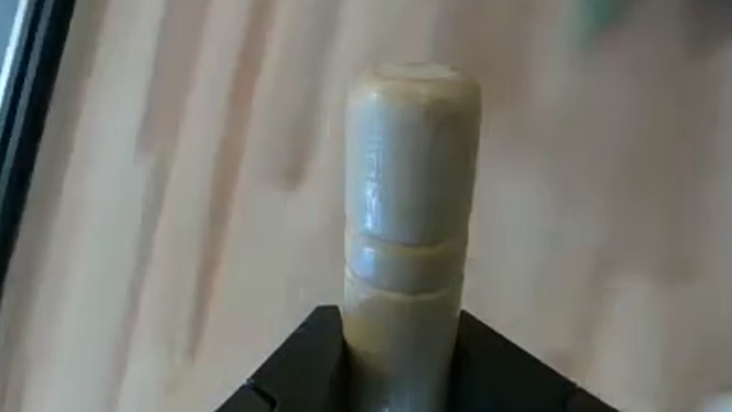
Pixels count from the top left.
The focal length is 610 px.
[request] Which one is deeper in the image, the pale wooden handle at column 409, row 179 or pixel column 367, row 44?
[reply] pixel column 367, row 44
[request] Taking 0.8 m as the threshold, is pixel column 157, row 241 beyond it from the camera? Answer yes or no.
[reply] no
